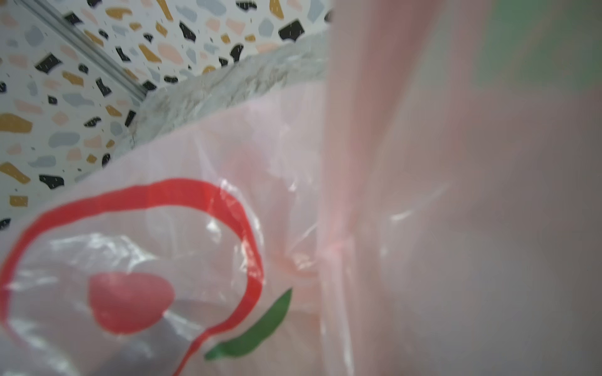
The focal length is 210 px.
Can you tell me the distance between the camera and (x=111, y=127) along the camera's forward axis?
0.61 m

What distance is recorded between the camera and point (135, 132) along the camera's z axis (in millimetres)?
558

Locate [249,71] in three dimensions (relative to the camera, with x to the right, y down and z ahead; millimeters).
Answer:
(-103, -234, 459)

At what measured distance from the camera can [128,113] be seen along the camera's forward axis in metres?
0.65

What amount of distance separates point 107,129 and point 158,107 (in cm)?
17.8

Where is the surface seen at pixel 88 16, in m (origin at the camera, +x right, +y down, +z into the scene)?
(-0.495, -0.380, 0.500)

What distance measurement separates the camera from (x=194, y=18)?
1.533 feet

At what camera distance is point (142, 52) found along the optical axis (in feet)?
1.85

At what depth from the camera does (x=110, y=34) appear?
0.53m

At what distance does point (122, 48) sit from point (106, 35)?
0.03 metres

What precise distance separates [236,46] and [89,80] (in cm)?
42.4

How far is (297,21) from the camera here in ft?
1.44

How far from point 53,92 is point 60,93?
0.038 ft

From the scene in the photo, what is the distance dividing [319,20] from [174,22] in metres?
0.33

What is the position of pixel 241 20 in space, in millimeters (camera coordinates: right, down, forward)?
(-118, -337, 456)

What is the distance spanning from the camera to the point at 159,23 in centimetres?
48.9

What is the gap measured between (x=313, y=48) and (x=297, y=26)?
0.09m

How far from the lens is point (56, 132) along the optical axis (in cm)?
51.1
